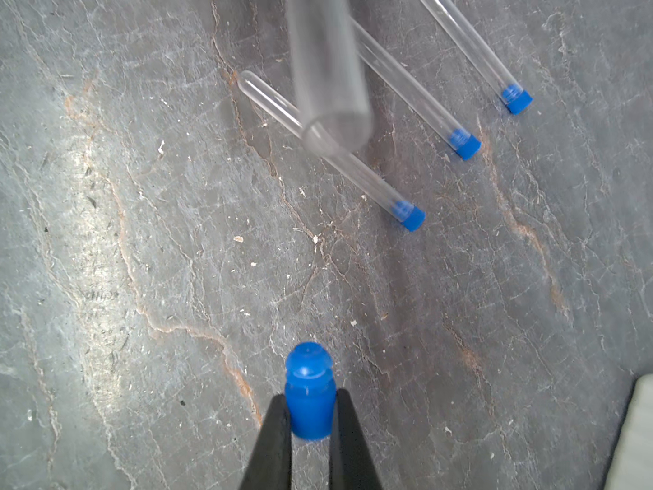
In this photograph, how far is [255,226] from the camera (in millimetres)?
209

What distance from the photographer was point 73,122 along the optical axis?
0.582 ft

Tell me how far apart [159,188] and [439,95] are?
228mm

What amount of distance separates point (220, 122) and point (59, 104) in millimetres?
97

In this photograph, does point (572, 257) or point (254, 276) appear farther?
point (572, 257)

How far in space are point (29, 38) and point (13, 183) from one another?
0.276 feet

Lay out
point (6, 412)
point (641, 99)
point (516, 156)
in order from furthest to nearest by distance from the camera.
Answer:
point (641, 99)
point (516, 156)
point (6, 412)

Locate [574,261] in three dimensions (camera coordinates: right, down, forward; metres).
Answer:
(0.224, 0.014, 0.295)

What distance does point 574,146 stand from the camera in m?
0.30

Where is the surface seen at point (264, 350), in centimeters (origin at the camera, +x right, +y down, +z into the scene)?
(-4.4, 6.8, 20.8)

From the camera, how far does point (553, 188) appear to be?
0.953ft

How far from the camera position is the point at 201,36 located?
7.98 inches

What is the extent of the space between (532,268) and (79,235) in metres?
0.35

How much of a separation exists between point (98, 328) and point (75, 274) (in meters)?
0.03

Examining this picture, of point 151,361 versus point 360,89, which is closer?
point 151,361

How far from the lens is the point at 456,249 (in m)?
0.26

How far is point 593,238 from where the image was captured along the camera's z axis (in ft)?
0.99

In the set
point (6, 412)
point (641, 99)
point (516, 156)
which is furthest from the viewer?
point (641, 99)

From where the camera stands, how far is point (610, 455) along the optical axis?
0.30 meters

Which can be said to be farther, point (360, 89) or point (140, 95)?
point (360, 89)

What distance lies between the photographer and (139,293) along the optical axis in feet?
0.61

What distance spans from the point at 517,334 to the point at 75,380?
13.03 inches

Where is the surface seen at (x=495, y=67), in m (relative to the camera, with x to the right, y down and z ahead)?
(0.140, -0.138, 0.267)
